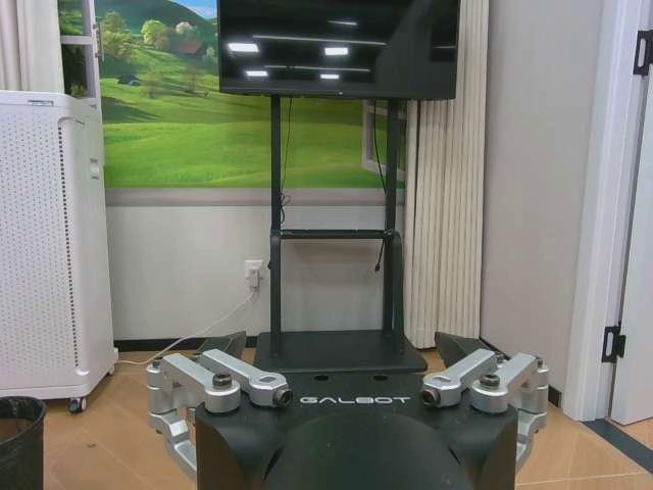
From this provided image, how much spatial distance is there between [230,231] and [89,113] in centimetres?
71.9

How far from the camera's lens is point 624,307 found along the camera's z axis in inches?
51.29

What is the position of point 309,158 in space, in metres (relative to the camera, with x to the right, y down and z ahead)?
(-0.055, -0.413, 1.839)

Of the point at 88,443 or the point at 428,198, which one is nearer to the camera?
the point at 88,443

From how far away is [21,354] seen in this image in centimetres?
129.1

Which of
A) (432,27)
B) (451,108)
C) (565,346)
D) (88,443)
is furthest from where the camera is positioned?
(451,108)

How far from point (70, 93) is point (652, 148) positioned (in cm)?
213.0

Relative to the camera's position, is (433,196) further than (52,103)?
Yes

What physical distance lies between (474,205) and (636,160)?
0.653 metres

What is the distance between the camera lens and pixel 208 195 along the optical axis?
1.806 m

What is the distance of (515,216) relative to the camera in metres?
1.642

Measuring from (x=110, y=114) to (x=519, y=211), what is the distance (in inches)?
69.69

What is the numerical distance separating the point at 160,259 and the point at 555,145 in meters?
1.676

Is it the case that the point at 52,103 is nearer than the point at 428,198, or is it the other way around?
the point at 52,103

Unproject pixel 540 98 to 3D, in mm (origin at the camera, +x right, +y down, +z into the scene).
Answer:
(818, -562, 1481)

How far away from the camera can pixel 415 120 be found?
1755 millimetres

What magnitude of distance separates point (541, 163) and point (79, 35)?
1930 millimetres

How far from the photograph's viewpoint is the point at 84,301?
1.322 metres

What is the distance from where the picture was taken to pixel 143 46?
5.533ft

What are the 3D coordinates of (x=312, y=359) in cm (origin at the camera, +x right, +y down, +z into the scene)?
(-3.5, 44.4, 159.1)

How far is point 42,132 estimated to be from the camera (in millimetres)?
1209

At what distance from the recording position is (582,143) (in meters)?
1.301

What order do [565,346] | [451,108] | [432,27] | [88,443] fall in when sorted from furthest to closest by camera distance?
[451,108]
[432,27]
[565,346]
[88,443]
